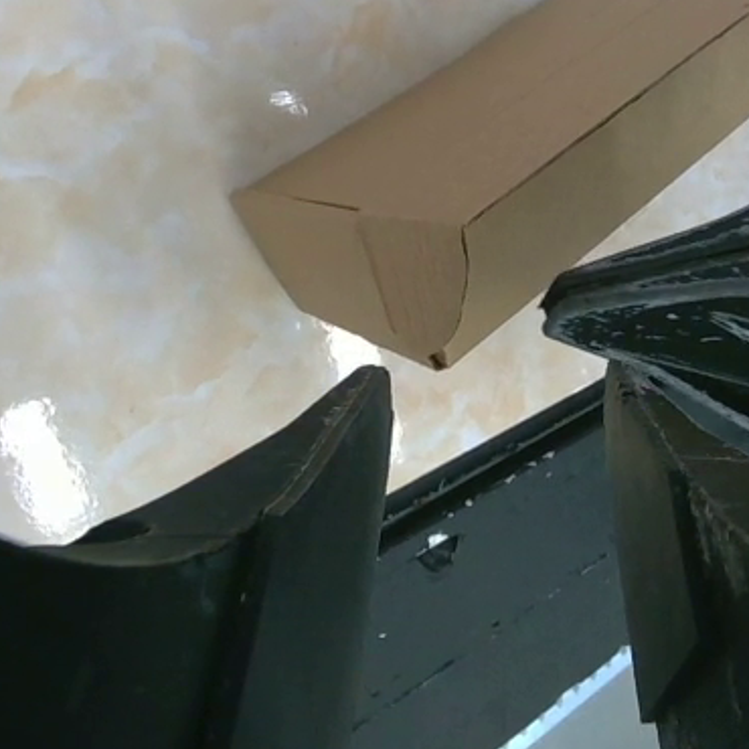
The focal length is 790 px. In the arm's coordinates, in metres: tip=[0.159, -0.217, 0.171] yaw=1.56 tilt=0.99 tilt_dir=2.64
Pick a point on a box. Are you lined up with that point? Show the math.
Box: pixel (432, 219)
Where the gripper would land if lowered vertically: (236, 324)
Error right in the picture ≈ 0.006 m
Error up in the picture ≈ 0.032 m
Picture right, in the arm's axes = (cos(yaw), sin(yaw)) = (cos(1.56), sin(1.56)) = (0.011, 1.000)
Picture up, in the arm's axes = (-sin(yaw), cos(yaw)) = (-1.000, 0.011)
Move = error right × picture right + error up × picture up = 0.006 × (0.011, 1.000) + 0.032 × (-1.000, 0.011) = (-0.032, 0.006) m
Goal = tip + move = (0.159, -0.217) + (-0.032, 0.006) = (0.127, -0.211) m
Length of the move = √((-0.032)² + 0.006²) = 0.033 m
Lined up (within 0.02 m)? 0.033 ≥ 0.02, so no
